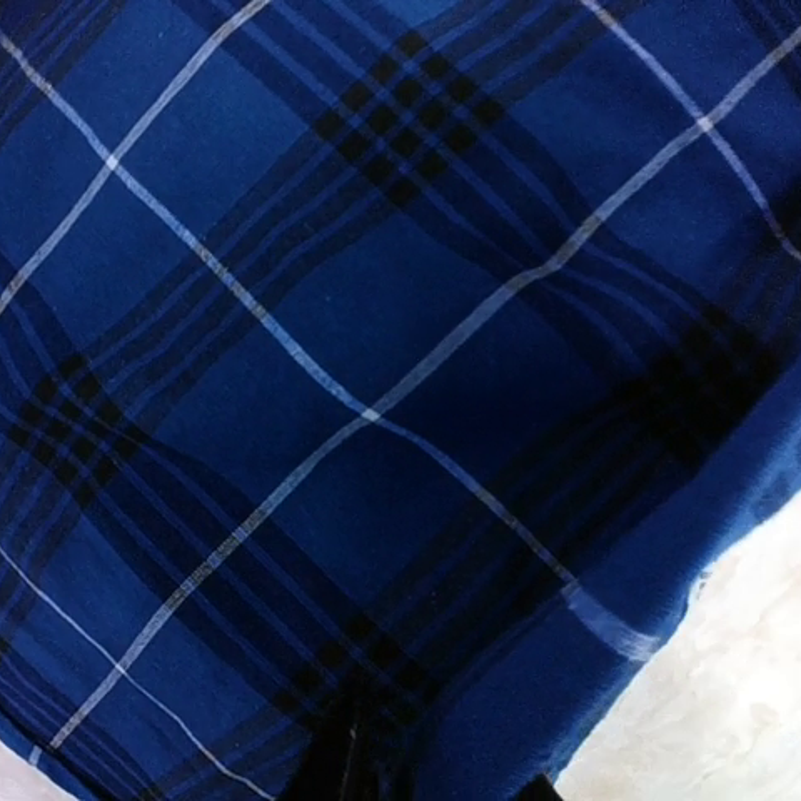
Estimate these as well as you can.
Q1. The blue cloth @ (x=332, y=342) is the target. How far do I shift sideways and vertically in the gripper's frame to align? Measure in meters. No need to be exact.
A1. 0.02 m left / 0.03 m up

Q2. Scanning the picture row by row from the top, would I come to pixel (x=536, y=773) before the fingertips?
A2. no

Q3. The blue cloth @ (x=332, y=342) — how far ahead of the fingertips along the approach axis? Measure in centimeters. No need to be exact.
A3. 8 cm

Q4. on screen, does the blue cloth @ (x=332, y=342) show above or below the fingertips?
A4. above

